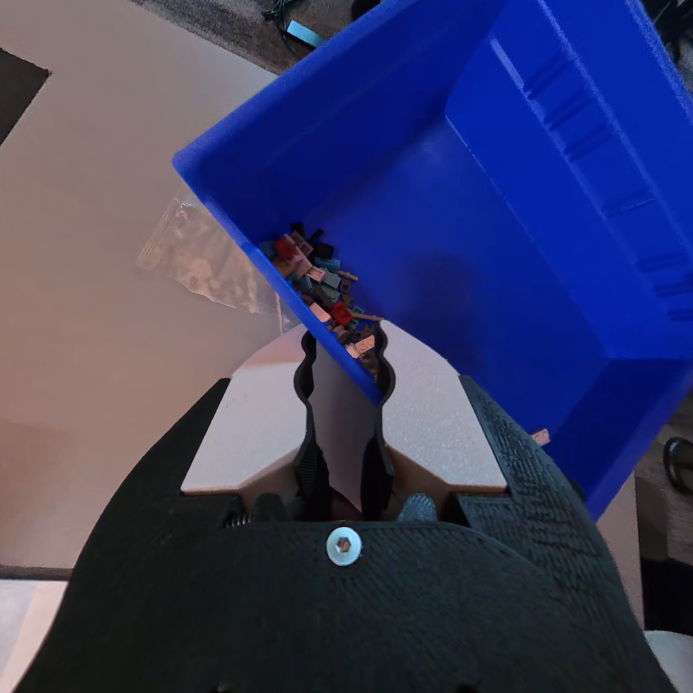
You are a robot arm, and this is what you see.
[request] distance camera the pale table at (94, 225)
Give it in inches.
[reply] 7.7 inches
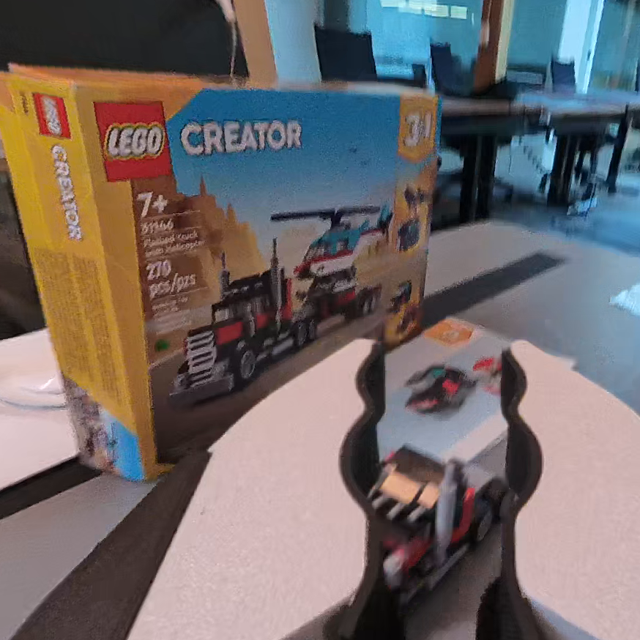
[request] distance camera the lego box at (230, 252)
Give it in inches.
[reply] 13.0 inches
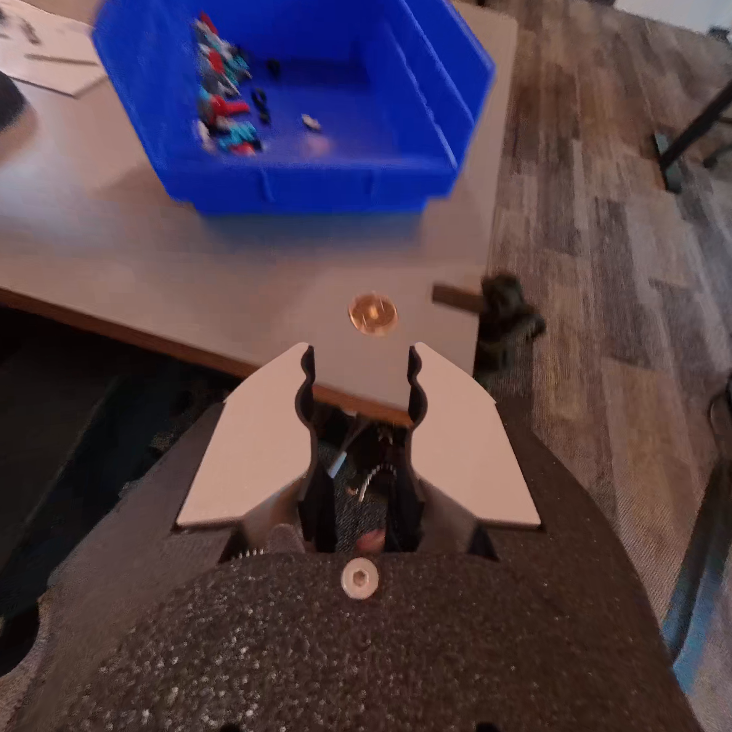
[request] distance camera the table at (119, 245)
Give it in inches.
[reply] 8.5 inches
